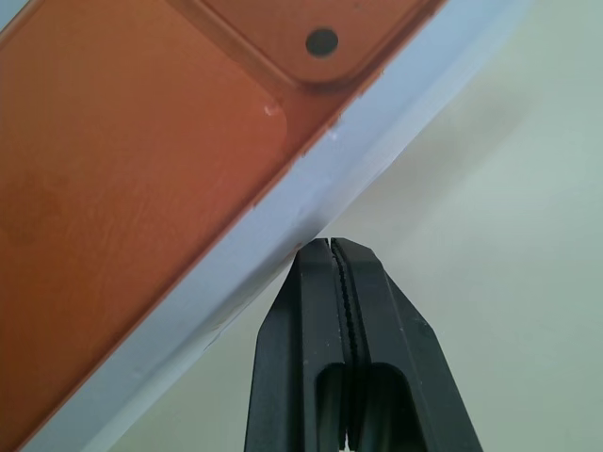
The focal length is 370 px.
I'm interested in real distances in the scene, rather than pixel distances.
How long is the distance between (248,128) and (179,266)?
30mm

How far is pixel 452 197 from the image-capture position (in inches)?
5.44

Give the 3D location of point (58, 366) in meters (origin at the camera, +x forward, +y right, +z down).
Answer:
(0.071, -0.046, 0.027)

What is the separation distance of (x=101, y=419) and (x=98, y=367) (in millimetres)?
11

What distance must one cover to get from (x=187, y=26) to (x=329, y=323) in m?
0.067

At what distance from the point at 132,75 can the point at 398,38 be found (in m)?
0.055

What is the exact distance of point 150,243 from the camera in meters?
0.073

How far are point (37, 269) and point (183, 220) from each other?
1.22 inches

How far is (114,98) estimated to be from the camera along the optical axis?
79 mm

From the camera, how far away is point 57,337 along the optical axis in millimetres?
71

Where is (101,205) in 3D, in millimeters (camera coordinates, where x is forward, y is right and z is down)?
(75, -40, -4)

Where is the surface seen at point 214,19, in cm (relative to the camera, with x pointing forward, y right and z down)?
(7.7, -1.7, -4.3)

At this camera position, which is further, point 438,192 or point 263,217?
point 438,192

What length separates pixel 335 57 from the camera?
71 millimetres

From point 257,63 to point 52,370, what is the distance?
0.238ft

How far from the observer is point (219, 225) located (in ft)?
0.240

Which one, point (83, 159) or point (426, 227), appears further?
point (426, 227)

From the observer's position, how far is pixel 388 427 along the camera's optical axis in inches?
2.34

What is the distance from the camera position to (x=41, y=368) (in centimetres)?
7.1

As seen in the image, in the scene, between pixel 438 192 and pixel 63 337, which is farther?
pixel 438 192

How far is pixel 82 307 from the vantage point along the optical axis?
0.072m
